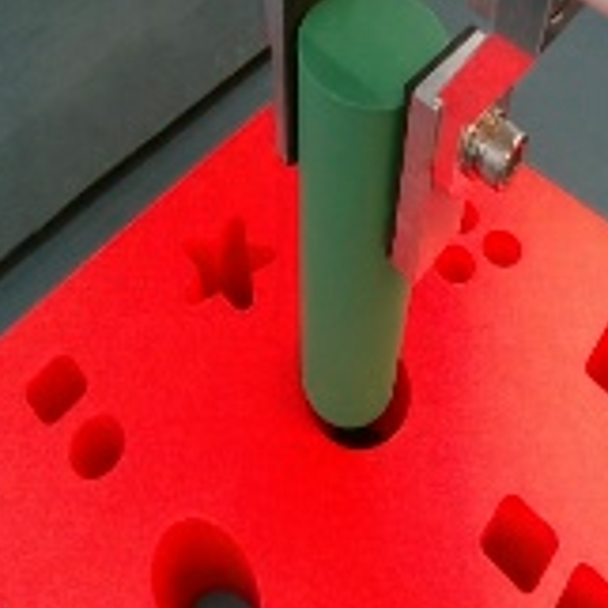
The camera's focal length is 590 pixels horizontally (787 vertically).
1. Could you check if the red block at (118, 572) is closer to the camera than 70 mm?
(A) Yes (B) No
B
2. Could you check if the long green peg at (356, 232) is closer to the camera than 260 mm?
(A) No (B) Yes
B
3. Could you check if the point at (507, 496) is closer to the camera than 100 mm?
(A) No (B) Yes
A
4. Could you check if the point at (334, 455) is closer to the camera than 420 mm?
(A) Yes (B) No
A
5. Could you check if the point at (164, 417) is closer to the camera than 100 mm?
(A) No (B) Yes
A
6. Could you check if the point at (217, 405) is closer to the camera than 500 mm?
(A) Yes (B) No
A
